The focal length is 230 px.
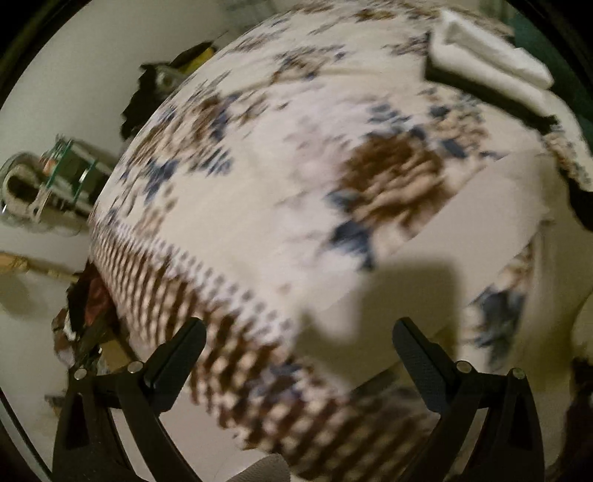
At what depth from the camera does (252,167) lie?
1.133 feet

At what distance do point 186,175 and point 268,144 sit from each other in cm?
17.5

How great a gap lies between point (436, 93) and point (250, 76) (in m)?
0.459

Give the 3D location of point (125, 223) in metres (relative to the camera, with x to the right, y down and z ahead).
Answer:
(-0.388, -0.063, 0.412)

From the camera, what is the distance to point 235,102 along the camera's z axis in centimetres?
43.2

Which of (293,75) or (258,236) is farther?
(293,75)

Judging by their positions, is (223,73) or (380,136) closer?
(380,136)

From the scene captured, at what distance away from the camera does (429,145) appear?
0.258 metres

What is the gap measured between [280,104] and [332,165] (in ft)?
0.680

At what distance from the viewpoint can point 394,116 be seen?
298 mm

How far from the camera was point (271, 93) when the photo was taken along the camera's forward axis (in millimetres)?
407

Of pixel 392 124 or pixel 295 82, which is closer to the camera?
pixel 392 124

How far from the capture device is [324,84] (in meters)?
0.368

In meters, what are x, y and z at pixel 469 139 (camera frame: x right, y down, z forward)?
(0.273, -0.172, 0.240)

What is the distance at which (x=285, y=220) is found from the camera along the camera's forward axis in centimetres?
29.0

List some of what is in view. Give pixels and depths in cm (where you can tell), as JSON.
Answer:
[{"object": "white garment", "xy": [392, 260]}, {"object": "white bed cover", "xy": [230, 155], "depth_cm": 36.9}, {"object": "dark band", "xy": [485, 94]}]

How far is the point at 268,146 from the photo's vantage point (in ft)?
1.150

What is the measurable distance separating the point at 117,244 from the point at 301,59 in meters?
0.636
